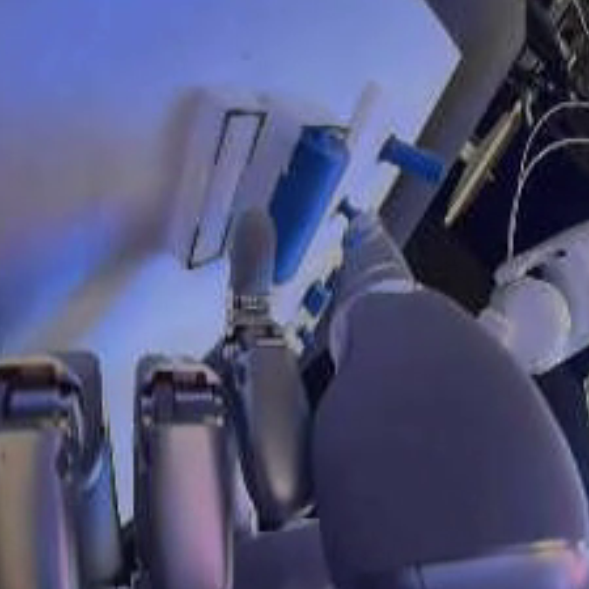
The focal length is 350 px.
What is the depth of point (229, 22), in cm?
9.1
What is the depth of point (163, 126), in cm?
9.6
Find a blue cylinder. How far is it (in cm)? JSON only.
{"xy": [299, 202], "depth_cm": 14.5}
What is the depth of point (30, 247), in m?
0.08
